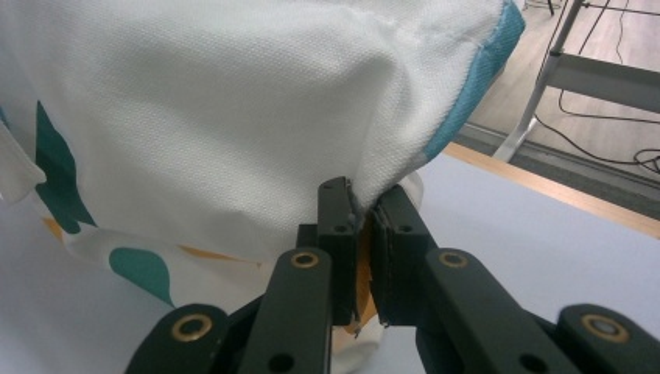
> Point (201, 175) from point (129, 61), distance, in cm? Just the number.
4.6
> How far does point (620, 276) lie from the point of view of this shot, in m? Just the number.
0.293
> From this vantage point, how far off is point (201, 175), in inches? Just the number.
4.9
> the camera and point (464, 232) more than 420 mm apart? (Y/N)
N
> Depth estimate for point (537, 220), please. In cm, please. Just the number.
34.1
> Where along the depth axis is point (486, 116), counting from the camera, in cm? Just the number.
178.3
